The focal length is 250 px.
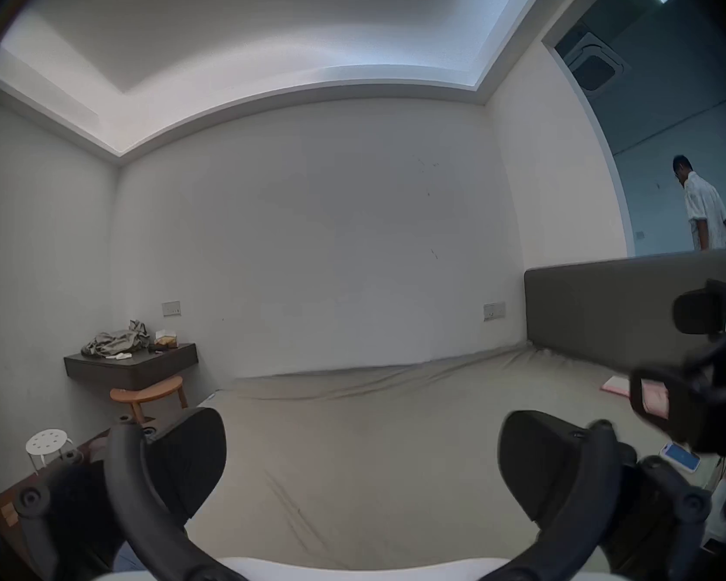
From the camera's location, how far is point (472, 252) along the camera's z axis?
148.0 centimetres

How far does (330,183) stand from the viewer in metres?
1.434

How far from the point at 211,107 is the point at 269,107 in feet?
1.490

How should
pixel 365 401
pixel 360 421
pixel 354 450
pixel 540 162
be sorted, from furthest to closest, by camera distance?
pixel 540 162, pixel 365 401, pixel 360 421, pixel 354 450

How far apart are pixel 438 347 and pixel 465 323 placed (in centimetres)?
22.8

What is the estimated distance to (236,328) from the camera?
1.411m

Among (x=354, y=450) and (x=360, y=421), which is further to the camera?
(x=360, y=421)

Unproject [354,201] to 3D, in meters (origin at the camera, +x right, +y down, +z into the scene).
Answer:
(-0.049, -0.540, 1.442)

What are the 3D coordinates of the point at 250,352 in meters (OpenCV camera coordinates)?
(-0.706, 0.385, 1.416)

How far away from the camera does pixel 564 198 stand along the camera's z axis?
1012mm

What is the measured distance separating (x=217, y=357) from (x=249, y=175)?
1.220 meters

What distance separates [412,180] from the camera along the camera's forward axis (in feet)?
4.798

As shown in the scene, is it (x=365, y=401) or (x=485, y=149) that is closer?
(x=365, y=401)

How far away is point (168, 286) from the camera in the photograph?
1386mm

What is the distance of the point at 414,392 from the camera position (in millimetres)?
1044

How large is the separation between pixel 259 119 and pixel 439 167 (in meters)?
1.334

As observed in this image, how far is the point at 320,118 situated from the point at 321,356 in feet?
5.212

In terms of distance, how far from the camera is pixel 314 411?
946 mm

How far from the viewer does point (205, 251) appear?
4.587 ft

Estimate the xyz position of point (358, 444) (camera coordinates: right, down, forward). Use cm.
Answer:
(-1.6, 49.3, 69.5)

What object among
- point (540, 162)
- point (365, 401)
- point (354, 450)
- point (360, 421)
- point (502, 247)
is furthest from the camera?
point (502, 247)

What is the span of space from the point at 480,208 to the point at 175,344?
218.2 cm
